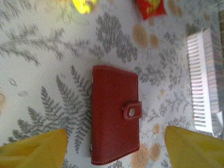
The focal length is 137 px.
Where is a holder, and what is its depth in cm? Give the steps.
Pixel: (116, 129)
Edges: (116, 160), (117, 68)
Apparent size = sqrt((117 - 116)^2 + (160 - 68)^2) = 92 px
Physical size: about 10.4 cm
Distance = focal length * physical size / apparent size = 137 * 10.4 / 92 = 15.5 cm
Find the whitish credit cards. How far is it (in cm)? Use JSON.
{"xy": [206, 87], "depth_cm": 32.0}
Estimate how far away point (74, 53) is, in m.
0.152
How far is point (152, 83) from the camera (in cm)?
24.3
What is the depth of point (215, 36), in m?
0.346
